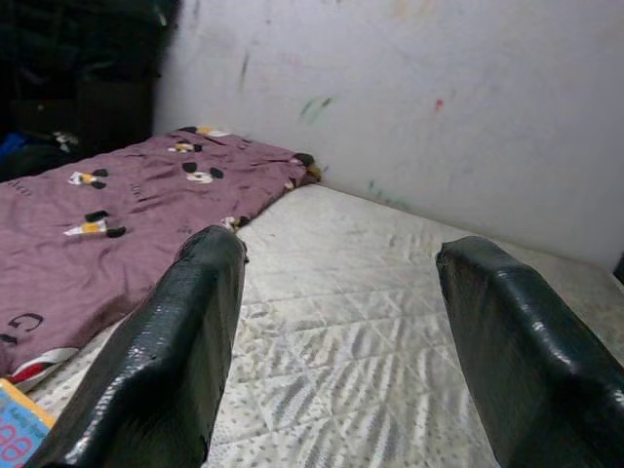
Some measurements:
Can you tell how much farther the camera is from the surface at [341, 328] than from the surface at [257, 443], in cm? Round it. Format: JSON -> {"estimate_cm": 24}
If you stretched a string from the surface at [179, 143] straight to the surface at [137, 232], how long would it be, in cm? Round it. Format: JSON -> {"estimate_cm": 61}
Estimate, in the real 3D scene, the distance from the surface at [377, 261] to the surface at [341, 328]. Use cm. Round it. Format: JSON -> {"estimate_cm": 30}
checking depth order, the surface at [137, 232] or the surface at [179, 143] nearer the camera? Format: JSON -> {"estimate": "surface at [137, 232]"}
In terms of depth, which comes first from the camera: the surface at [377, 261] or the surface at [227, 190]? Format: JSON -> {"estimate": "surface at [377, 261]"}
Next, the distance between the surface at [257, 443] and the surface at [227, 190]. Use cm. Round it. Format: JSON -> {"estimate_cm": 79}
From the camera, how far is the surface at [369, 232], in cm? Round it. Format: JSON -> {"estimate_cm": 116}
